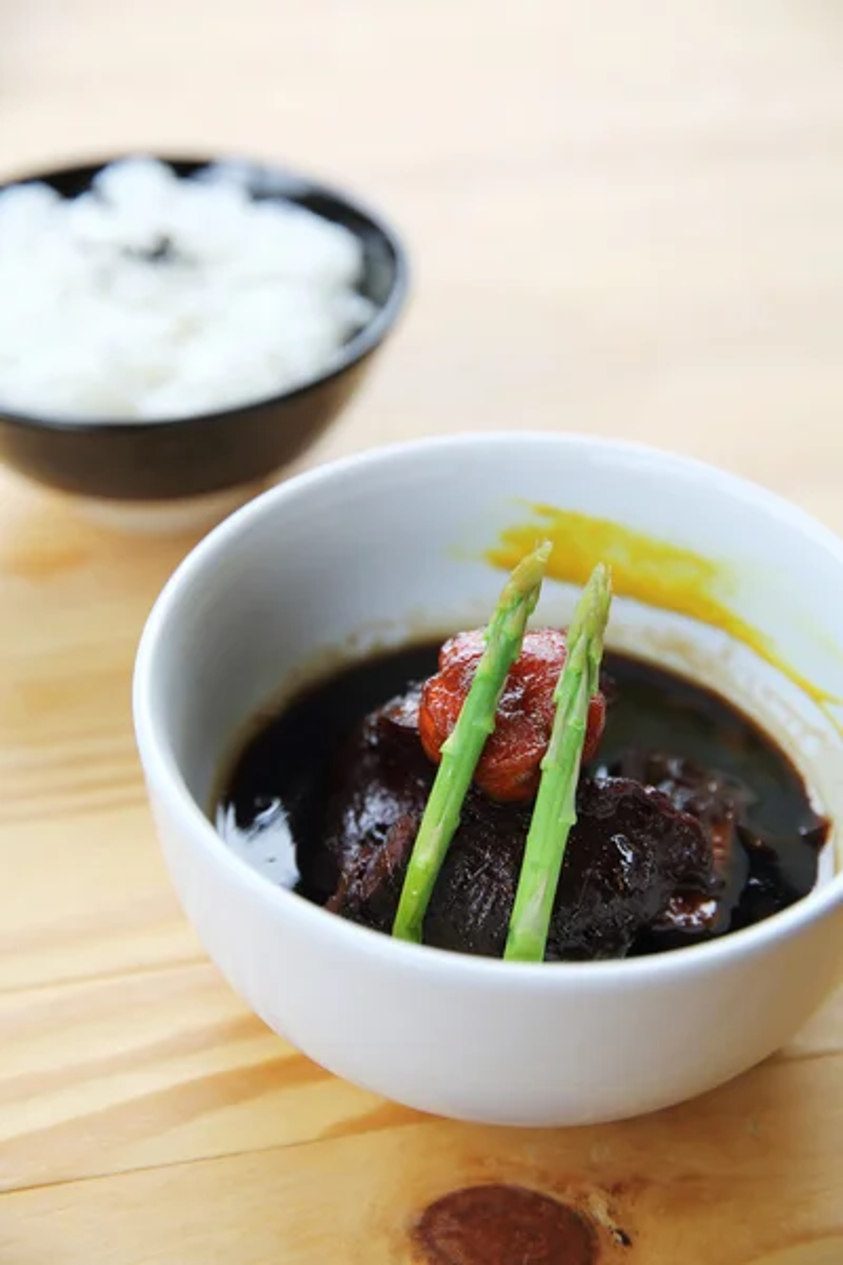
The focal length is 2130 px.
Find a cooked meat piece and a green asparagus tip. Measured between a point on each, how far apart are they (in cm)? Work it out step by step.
Cooked meat piece: pixel (589, 888), depth ≈ 36.3 cm
Green asparagus tip: pixel (559, 774), depth ≈ 35.0 cm
Difference in the image plane ≈ 2.1 cm
Depth difference = 36.3 − 35.0 = 1.3 cm
Straight-line distance = √(difference in the image plane² + depth difference²) = √(2.1² + 1.3²) = 2.5 cm
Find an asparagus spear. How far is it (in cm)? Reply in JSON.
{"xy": [468, 741], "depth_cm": 35.8}
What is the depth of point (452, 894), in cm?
36.1
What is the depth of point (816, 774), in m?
0.411
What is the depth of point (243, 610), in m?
0.415
